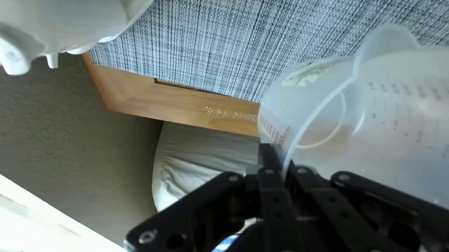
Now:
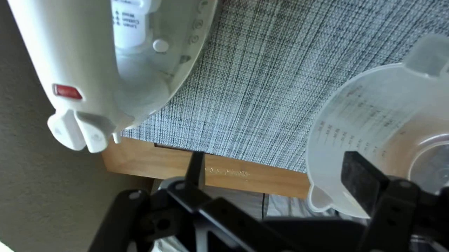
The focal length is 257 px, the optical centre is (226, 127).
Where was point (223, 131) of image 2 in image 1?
[231, 65]
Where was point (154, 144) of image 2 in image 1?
[154, 80]
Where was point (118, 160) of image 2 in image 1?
[117, 98]
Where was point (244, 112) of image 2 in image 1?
[257, 41]
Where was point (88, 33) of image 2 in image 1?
out of view
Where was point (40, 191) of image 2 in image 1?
[40, 128]
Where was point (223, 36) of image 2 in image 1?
out of view
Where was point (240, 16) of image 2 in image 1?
out of view
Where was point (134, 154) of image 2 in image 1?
[134, 92]
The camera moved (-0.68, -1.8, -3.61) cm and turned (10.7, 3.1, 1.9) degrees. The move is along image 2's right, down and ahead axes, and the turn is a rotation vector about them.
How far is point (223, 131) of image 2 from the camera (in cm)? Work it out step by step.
Match in image 1: (231, 65)
Lens distortion: small
Without the rotation = (231, 65) rotated by (-10.7, -3.1, -1.9) degrees = (216, 114)
Disparity in y = 114 - 131 = -17 px
Pixels from centre = 114 - 127 = -13 px
Depth = (focal length * move down - pixels from centre * move ahead) / disparity = (257 * (-1.8) - (-13) * (-3.61)) / (-17) = (-462.6 - 46.93) / (-17) = -509.53 / (-17) = 30.0 cm
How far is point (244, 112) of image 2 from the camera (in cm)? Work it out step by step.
Match in image 1: (257, 41)
Lens distortion: small
Without the rotation = (257, 41) rotated by (-10.7, -3.1, -1.9) degrees = (240, 91)
Disparity in y = 91 - 112 = -21 px
Pixels from centre = 91 - 127 = -36 px
Depth = (focal length * move down - pixels from centre * move ahead) / disparity = (257 * (-1.8) - (-36) * (-3.61)) / (-21) = (-462.6 - 129.96) / (-21) = -592.56 / (-21) = 28.2 cm
